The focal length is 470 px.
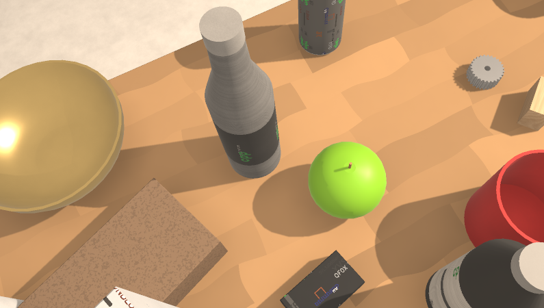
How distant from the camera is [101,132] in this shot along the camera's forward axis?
21.62 inches

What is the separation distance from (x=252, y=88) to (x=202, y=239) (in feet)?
0.530

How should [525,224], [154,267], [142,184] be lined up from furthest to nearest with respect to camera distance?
[142,184], [525,224], [154,267]

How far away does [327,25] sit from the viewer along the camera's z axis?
1.711 feet

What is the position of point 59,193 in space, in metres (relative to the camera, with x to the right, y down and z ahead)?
(-0.237, 0.044, 0.519)

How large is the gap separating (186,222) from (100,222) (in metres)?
0.121

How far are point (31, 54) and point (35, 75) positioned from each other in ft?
3.904

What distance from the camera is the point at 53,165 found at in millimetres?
539

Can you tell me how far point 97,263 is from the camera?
1.460 ft

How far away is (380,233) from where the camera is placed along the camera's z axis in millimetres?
488

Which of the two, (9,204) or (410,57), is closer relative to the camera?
(9,204)

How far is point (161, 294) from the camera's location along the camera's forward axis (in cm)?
43.0

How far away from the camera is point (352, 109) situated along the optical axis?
545mm

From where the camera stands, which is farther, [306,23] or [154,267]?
[306,23]

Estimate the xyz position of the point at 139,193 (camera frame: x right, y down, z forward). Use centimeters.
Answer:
(-13.4, 4.0, 47.0)

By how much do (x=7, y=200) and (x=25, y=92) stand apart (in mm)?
131

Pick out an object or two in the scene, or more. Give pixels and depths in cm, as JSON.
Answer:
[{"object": "box", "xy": [324, 288], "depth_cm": 44.6}, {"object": "bottle", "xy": [239, 96], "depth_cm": 37.3}]

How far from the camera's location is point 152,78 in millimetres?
581
